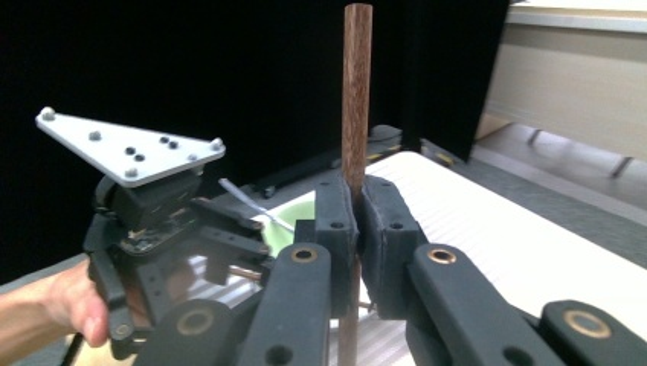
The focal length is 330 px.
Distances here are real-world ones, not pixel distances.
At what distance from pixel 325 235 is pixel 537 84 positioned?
1.691 metres

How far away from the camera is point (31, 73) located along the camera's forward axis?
886 mm

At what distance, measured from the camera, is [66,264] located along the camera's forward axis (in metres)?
1.171

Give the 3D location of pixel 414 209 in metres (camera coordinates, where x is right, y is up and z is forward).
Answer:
(0.142, -0.042, 0.511)

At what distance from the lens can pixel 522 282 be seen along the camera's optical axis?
385 mm

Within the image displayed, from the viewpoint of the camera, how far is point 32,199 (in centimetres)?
102.7

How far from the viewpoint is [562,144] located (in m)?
1.805

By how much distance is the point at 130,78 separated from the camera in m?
1.025

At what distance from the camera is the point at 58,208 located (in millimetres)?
1082

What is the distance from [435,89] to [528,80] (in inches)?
15.90

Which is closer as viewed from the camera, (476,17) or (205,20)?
(205,20)

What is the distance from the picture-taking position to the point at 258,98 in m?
1.320

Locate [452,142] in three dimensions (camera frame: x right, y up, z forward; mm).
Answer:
(598, 184, 1516)

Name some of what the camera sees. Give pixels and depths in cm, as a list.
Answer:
- chopstick [356,92]: 9.1 cm

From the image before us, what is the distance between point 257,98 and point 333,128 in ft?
1.487

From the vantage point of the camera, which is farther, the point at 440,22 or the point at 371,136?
the point at 371,136

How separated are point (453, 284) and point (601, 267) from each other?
459mm

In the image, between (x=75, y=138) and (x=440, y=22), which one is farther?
(x=440, y=22)
